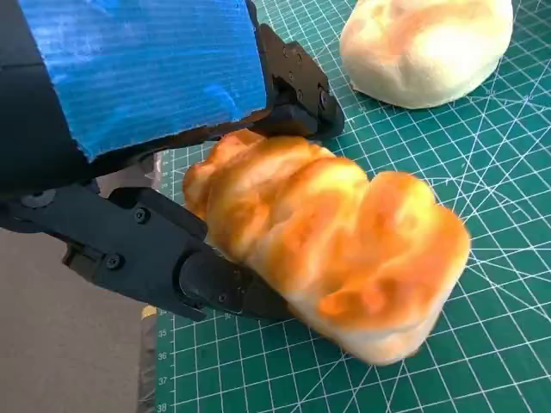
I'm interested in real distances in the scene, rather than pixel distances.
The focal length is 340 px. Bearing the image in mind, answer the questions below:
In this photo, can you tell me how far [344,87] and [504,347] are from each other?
0.494 feet

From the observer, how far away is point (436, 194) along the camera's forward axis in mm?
143

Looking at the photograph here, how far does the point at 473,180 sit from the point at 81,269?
0.480 feet

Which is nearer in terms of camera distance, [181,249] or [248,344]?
[181,249]

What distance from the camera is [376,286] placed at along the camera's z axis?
0.305 ft

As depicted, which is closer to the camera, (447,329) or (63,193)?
(63,193)

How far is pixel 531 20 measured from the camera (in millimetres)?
182

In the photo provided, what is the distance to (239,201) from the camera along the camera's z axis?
0.118m

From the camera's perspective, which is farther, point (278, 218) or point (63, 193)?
point (278, 218)

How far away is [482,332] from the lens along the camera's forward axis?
0.366 feet

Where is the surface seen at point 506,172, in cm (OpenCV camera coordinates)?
(9.7, -1.5, 13.9)

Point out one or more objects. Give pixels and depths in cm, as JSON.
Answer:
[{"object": "bread", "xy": [328, 232], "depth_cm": 10.2}, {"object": "round bun", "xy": [426, 46], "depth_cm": 14.7}]

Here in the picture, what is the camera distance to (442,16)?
0.144m

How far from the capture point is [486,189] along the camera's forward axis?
0.138 m

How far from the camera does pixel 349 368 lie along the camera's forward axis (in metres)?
0.118

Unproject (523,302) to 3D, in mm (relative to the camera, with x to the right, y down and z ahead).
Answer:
(84, 32, 113)

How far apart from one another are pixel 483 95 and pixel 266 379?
0.164 metres

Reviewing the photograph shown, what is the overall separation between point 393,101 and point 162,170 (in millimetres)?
138
